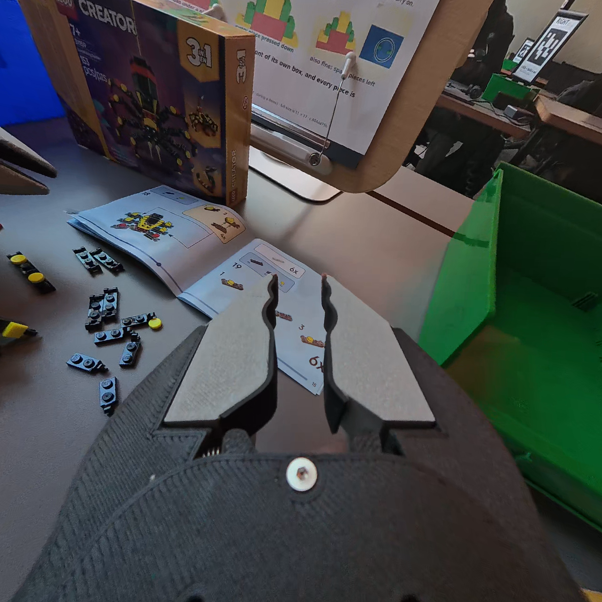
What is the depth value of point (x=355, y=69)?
Approx. 9.3 in.
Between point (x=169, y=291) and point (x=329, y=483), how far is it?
Approx. 7.7 in.
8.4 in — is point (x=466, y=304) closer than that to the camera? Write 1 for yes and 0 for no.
1
